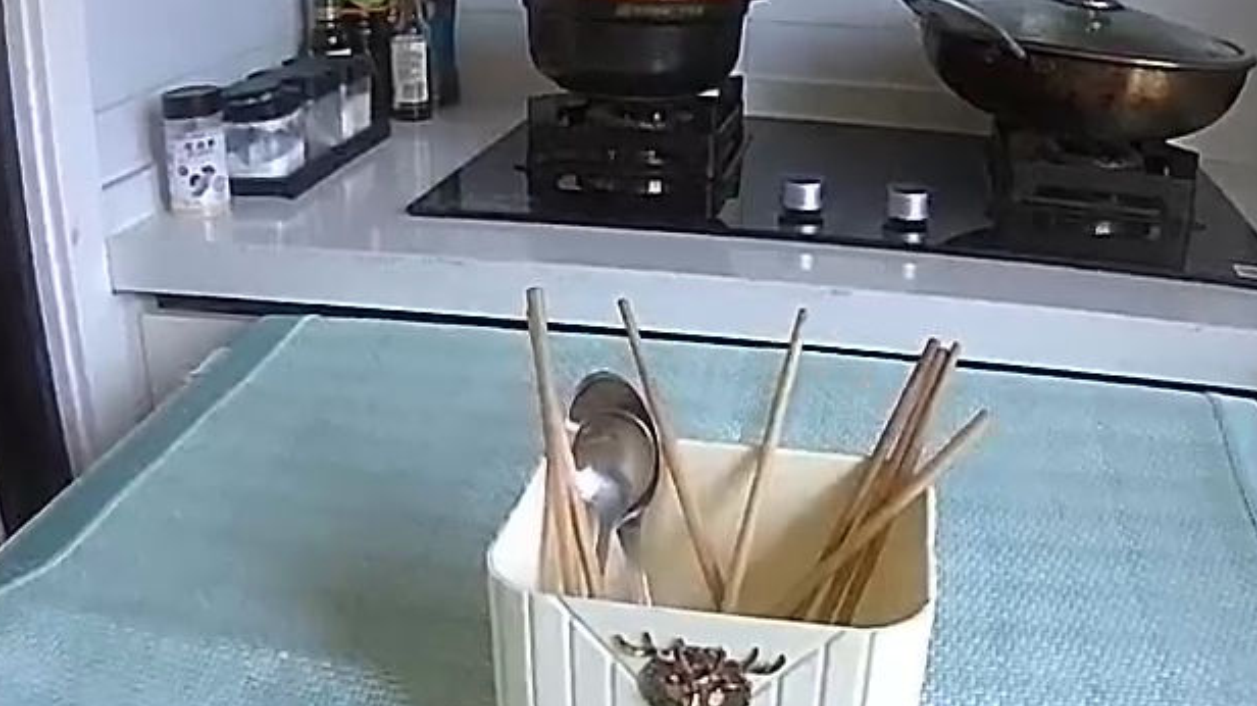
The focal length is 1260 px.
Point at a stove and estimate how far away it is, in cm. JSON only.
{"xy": [690, 162], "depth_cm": 115.2}
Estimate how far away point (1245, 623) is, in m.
0.64
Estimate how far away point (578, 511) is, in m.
0.53
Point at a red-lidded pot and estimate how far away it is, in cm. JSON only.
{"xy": [633, 15], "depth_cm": 109.8}
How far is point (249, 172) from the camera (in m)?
1.11
